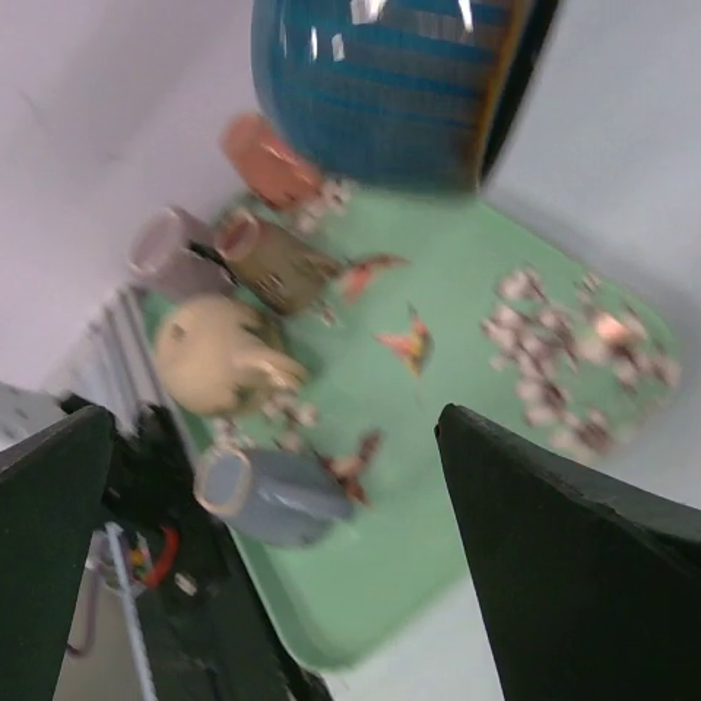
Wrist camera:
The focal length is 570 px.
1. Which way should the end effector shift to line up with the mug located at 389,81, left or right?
right
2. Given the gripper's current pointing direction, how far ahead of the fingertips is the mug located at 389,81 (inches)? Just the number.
1.9
